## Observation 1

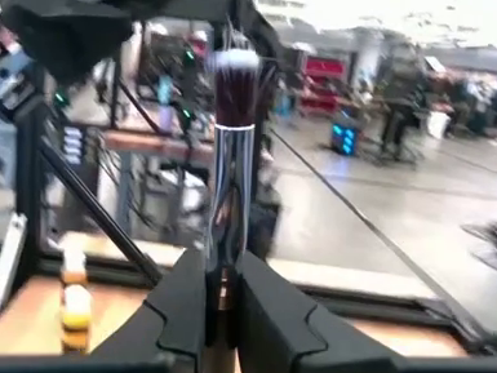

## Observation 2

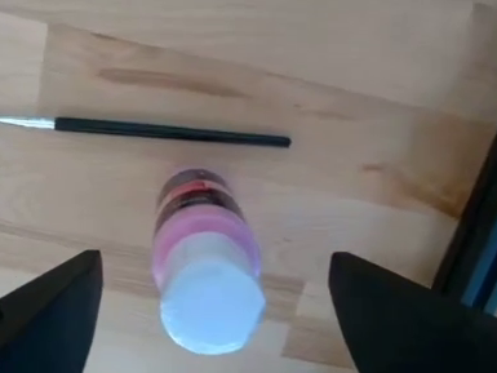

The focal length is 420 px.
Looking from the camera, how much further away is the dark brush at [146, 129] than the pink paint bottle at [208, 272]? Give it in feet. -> 0.3 feet.
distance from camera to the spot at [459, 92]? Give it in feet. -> 0.7 feet.
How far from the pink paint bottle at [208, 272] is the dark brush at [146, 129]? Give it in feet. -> 0.3 feet.
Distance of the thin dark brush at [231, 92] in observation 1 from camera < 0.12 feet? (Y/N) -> N.
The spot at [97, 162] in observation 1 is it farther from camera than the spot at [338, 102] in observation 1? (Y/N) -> N.
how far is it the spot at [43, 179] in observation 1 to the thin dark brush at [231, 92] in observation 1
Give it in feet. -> 2.1 feet.
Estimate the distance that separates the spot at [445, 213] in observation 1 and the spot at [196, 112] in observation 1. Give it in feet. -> 11.1 feet.
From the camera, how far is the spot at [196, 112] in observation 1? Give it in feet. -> 6.7 feet.
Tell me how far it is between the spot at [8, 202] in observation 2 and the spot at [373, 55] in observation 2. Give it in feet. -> 0.6 feet.
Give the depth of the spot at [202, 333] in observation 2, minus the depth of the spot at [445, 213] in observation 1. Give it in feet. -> -14.5 feet.
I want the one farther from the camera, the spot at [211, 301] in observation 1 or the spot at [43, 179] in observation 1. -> The spot at [43, 179] in observation 1.
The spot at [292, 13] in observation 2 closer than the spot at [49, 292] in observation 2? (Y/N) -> N.
